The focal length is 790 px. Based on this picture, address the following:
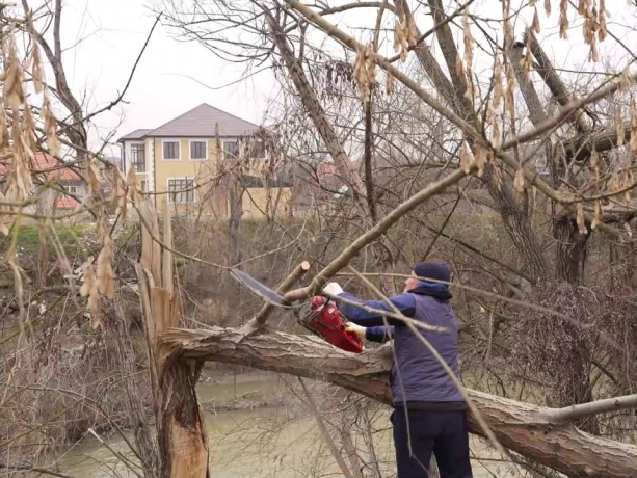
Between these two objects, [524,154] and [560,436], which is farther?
[524,154]

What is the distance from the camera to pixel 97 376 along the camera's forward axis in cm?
729

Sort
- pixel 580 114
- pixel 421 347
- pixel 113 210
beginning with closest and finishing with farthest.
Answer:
pixel 113 210
pixel 421 347
pixel 580 114

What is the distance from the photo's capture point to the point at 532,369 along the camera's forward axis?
22.2ft

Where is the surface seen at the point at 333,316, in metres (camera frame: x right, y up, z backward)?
(0.09, -0.46, -4.68)

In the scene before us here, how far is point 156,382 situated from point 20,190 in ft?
11.6

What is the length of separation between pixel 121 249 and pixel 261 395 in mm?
4175

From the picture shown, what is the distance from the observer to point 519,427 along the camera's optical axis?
185 inches

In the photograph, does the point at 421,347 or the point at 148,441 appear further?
the point at 148,441

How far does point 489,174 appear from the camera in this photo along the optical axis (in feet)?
22.9

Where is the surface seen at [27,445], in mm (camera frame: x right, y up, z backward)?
(-2276, -1615, -6289)

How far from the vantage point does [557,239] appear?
7.34 metres

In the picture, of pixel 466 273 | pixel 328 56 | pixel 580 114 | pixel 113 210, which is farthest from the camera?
pixel 466 273

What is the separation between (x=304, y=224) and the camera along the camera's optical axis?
22.1ft

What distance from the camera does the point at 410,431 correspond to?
4496 millimetres

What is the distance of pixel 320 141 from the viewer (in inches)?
289

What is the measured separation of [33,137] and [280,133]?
464cm

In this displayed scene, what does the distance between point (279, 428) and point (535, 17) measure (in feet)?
19.1

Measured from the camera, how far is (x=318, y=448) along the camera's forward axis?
7943 mm

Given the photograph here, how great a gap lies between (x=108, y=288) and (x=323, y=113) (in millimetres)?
4717

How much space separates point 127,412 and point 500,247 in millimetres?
4161

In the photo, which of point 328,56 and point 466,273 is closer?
point 328,56

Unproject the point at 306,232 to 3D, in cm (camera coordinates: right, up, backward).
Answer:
(-12, 6, -749)
